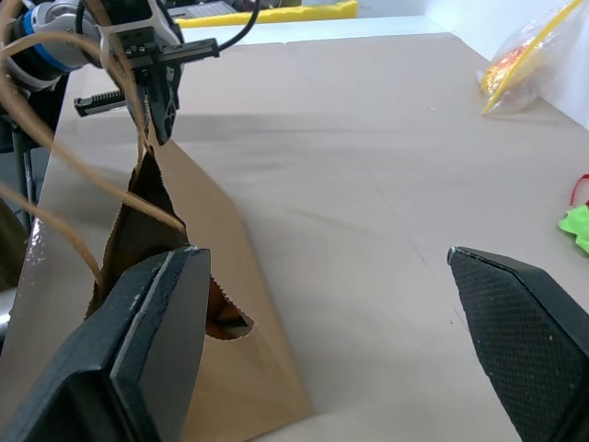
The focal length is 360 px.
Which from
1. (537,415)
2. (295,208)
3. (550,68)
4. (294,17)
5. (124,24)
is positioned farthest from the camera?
(294,17)

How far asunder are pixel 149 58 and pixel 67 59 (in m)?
0.130

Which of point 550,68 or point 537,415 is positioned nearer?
point 537,415

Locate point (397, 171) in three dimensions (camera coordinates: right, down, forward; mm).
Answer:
(132, -61, 446)

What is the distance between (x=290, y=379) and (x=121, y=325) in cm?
22.9

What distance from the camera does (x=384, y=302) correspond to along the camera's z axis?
318 millimetres

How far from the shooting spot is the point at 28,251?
345 mm

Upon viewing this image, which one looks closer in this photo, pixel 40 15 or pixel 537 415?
pixel 537 415

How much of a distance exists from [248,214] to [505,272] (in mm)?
323

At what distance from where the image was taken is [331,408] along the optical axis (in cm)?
25.4

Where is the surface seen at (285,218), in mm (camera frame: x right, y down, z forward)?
(-4, -3, 385)

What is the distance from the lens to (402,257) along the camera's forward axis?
35.4 cm

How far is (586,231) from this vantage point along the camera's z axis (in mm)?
364

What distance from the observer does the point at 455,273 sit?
101 mm

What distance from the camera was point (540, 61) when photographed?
1.794ft

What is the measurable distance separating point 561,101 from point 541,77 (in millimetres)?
51

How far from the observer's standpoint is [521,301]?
7.2 centimetres

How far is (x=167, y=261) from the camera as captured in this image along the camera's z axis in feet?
0.255

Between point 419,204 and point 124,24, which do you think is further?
point 419,204

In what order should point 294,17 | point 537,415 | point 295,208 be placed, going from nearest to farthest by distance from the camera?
point 537,415 → point 295,208 → point 294,17

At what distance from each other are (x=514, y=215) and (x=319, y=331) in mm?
266

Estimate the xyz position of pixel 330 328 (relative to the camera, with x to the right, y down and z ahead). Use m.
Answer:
(0.034, 0.089, 0.299)
